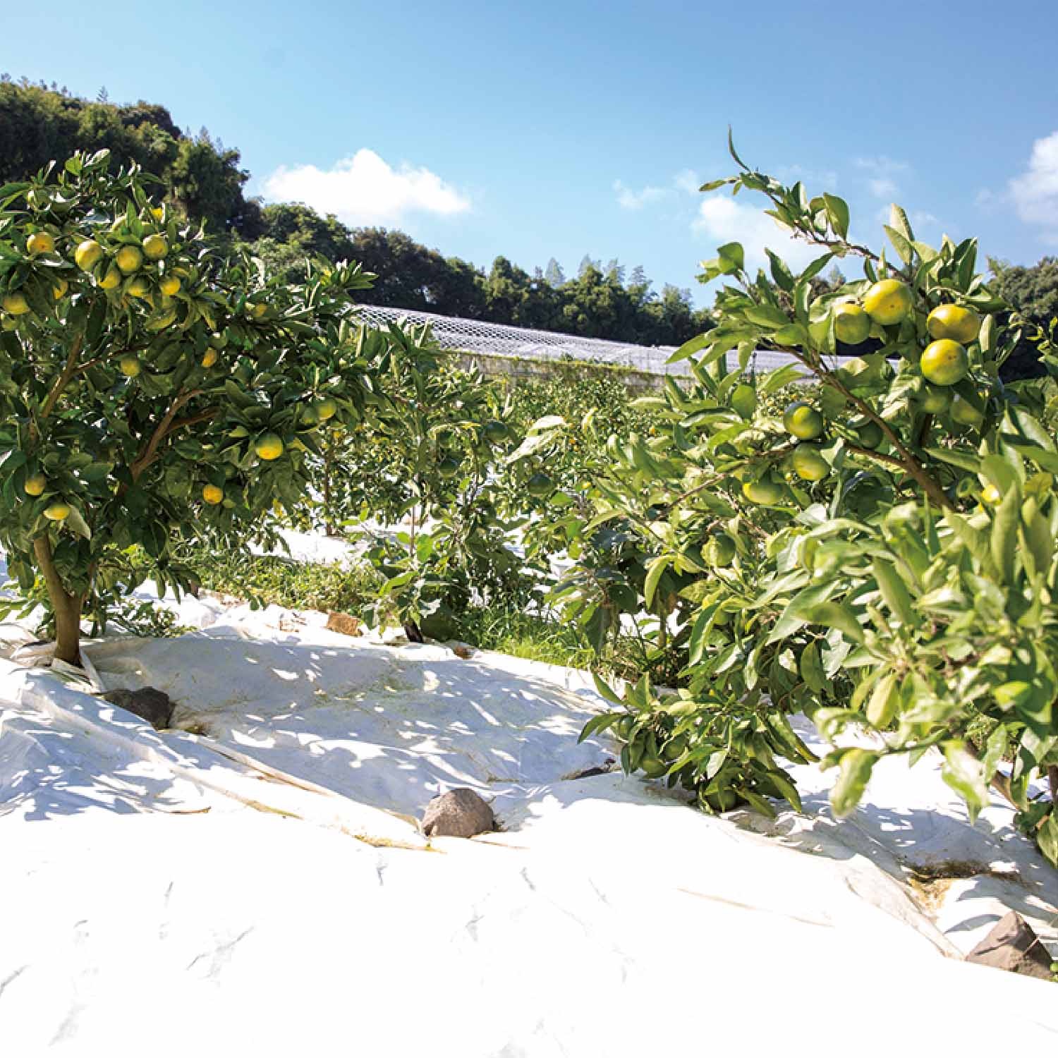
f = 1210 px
the small stone at [1013, 948] depth from viewpoint: 9.3 ft
the tree trunk at [61, 605] depth from viewpoint: 13.4 ft
the point at [169, 669] depth from viewpoint: 13.8 ft
the point at [929, 686] depth from viewpoint: 7.1 ft
the point at [575, 903] depth from viewpoint: 9.2 ft
the point at [642, 740] depth from viewpoint: 11.4 ft
